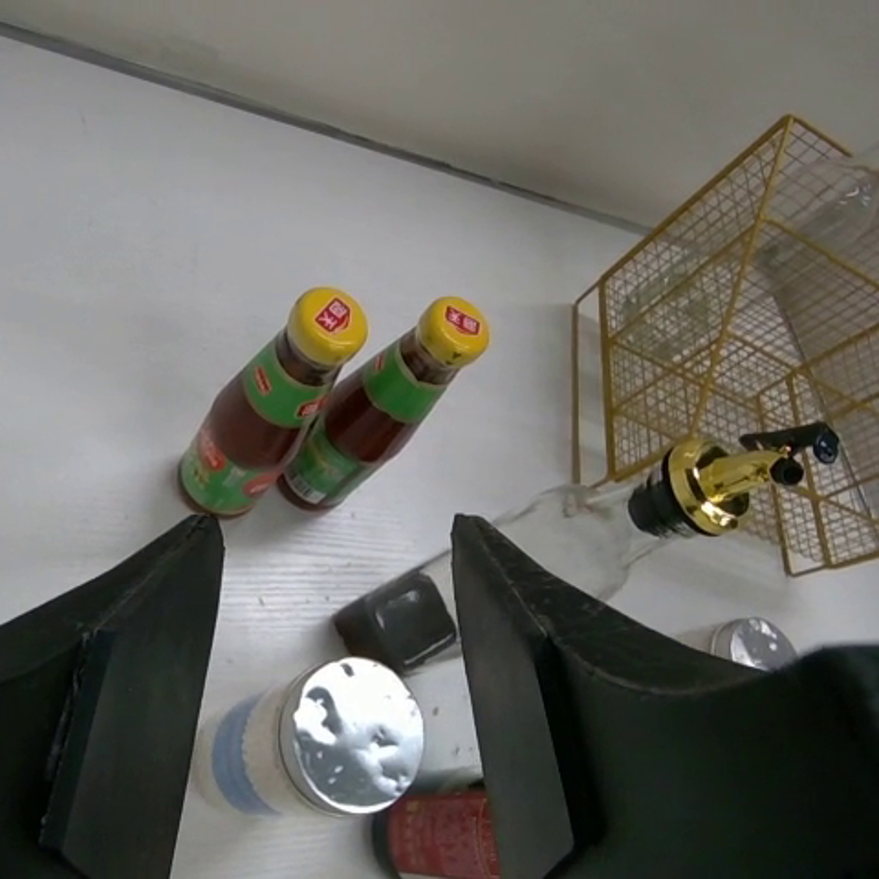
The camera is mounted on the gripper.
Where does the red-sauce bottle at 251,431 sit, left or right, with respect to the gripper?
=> From what I can see, left.
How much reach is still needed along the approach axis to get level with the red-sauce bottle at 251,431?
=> It's 14.7 cm.
